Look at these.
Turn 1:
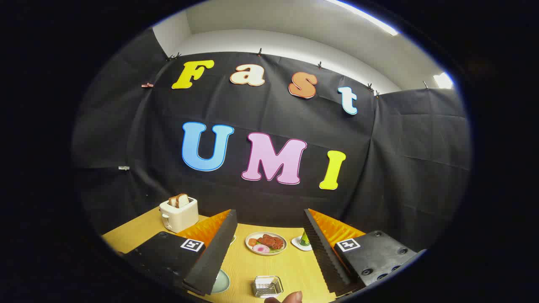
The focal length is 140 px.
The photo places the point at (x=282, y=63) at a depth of 809 mm.
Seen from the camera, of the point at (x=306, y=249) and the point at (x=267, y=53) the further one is the point at (x=267, y=53).
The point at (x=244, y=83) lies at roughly 779 mm from the camera.
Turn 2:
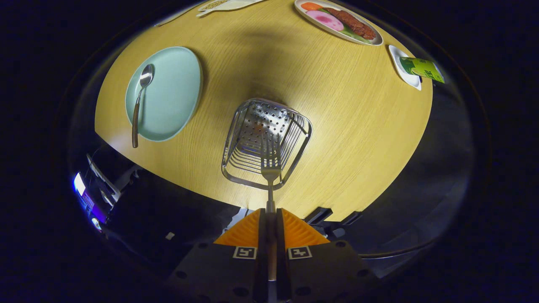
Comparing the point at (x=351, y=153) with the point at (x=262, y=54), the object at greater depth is the point at (x=351, y=153).
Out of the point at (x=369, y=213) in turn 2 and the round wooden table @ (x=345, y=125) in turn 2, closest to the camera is the round wooden table @ (x=345, y=125) in turn 2.
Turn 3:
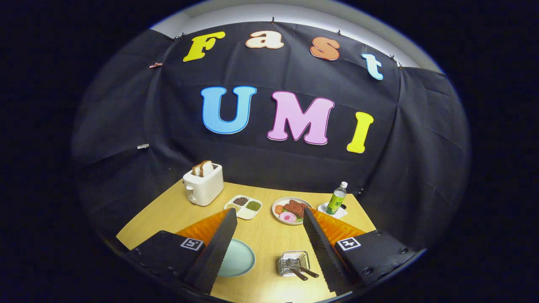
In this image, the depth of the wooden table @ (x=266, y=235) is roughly 459 mm.
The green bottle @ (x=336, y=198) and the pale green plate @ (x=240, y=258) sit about 471 mm from each other.
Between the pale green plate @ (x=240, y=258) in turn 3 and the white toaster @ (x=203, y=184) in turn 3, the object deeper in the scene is the white toaster.
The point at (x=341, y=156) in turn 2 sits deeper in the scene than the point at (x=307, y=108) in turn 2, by 47 mm.
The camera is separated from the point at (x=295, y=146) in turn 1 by 830 mm.
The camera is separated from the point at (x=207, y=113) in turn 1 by 752 mm.
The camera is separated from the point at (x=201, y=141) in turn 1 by 755 mm.
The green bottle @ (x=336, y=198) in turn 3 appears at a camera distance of 531 mm.
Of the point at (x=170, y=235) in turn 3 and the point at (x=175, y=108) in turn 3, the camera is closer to the point at (x=170, y=235) in turn 3.
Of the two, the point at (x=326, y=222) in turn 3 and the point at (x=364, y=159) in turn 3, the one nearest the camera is the point at (x=326, y=222) in turn 3.
